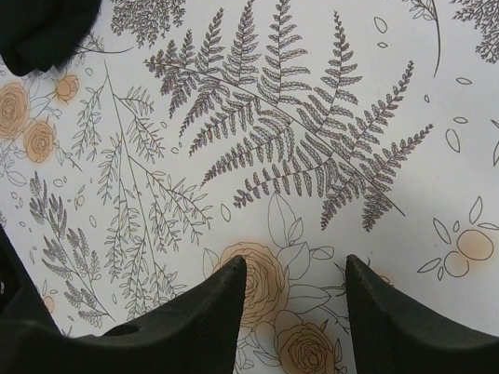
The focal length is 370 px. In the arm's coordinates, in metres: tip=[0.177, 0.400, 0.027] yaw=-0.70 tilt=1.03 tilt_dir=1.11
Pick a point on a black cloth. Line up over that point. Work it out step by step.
Black cloth: pixel (44, 22)
Spot straight below the gripper: (305, 263)
Offset right in the image ~ -0.157 m
Offset up in the image ~ 0.141 m
Image right, in the arm's axes = (cos(yaw), sin(yaw)) = (cos(-0.70), sin(-0.70)) = (0.765, -0.644)
Image up, in the arm's axes = (-sin(yaw), cos(yaw)) = (0.644, 0.765)
Move = offset right * image right + offset up * image up = -0.157 * (0.765, -0.644) + 0.141 * (0.644, 0.765) = (-0.029, 0.209) m
Target = tip + move = (0.177, 0.400) + (-0.029, 0.209) = (0.148, 0.609) m
Distance to move = sqrt((-0.029)**2 + 0.209**2) = 0.211 m
Lined up before moving (within 0.02 m)? 0.211 >= 0.02, so no
